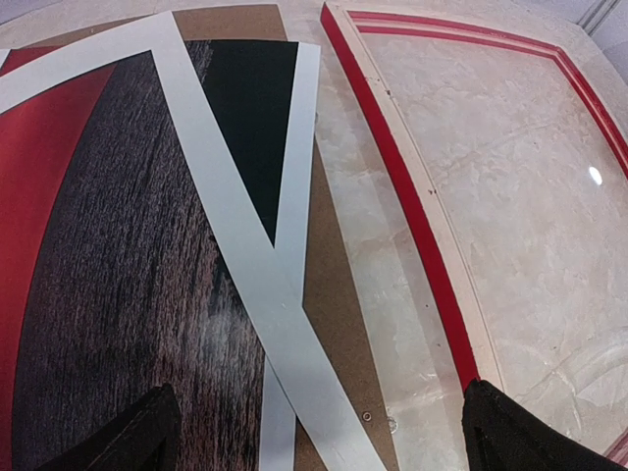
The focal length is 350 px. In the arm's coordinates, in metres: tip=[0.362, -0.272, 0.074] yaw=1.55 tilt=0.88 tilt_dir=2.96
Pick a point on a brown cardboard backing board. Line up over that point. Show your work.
Brown cardboard backing board: pixel (332, 306)
Where the gripper would land: (293, 397)
Gap right in the picture ≈ 0.019 m
Gap up in the picture ≈ 0.044 m
Picture right, in the arm's axes = (cos(yaw), sin(yaw)) = (cos(1.55), sin(1.55)) = (0.021, 1.000)
Picture up, in the arm's axes = (-sin(yaw), cos(yaw)) = (-1.000, 0.021)
Move = gap right × picture right + gap up × picture up = 0.019 × (0.021, 1.000) + 0.044 × (-1.000, 0.021) = (-0.044, 0.020) m
Target = tip + move = (0.362, -0.272) + (-0.044, 0.020) = (0.318, -0.252) m
Length of the move = √((-0.044)² + 0.020²) = 0.048 m
Lined up to begin with (within 0.02 m)? 0.048 ≥ 0.02, so no
